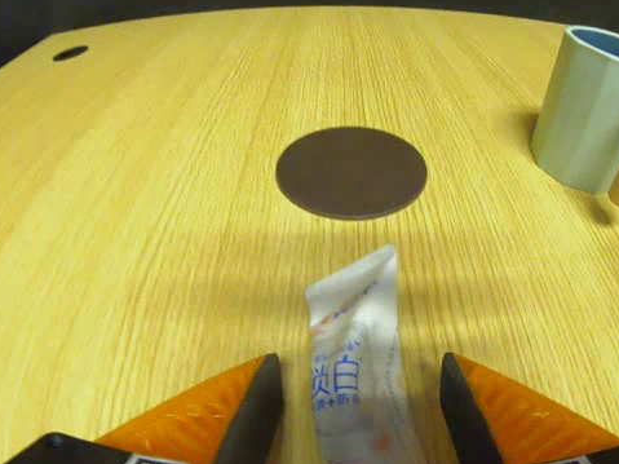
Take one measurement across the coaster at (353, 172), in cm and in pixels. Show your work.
Actual size ≈ 9.5 cm
Opposite edges: (275, 173), (427, 173)
Size in the image = 427 - 275 = 152 px
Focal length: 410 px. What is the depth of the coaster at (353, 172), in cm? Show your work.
Distance = focal length * actual size / size in the image = 410 * 9.5 / 152 = 25.6 cm
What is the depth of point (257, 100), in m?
0.338
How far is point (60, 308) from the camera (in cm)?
16.5
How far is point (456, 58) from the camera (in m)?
0.435
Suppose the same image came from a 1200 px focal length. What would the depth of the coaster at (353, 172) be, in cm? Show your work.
Distance = focal length * actual size / size in the image = 1200 * 9.5 / 152 = 75.0 cm
